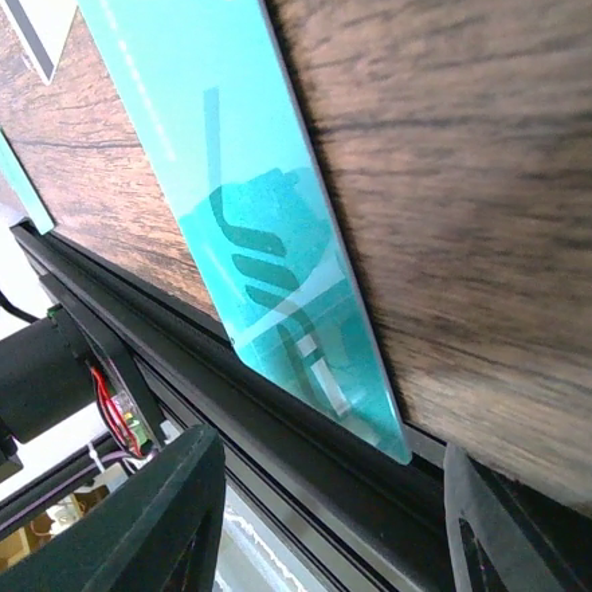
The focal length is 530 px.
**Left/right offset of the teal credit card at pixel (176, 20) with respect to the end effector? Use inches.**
Around 0.8 in to the left.

